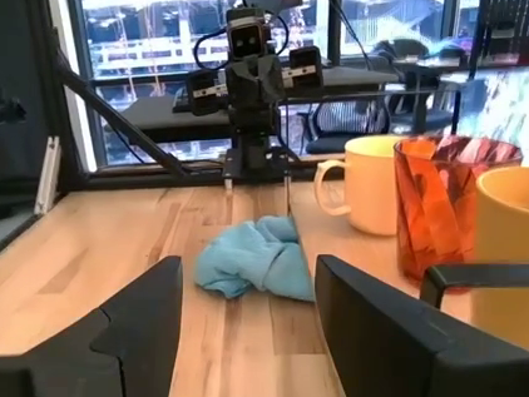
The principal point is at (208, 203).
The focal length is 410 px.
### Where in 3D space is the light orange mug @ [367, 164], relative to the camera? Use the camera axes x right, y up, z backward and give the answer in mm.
(157, 38, -419)

